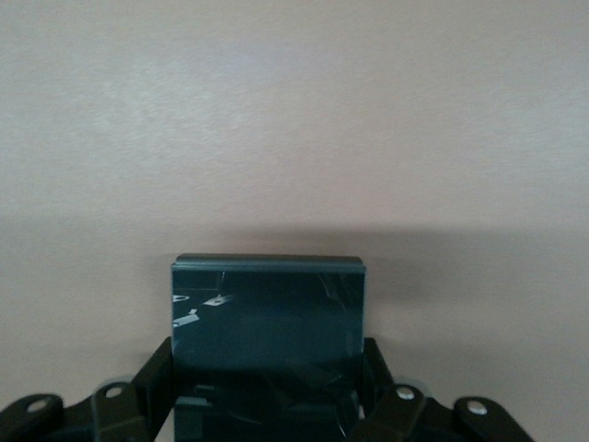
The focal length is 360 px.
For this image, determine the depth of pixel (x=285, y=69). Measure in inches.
5.7 in.
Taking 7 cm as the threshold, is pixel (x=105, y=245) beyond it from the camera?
yep
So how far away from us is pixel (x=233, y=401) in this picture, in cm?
Roughly 13.6 cm.
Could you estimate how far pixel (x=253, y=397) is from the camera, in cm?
Roughly 13.6 cm.
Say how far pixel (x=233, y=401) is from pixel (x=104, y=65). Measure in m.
About 0.143 m, straight-line.
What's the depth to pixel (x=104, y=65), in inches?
It's roughly 5.7 in from the lens.
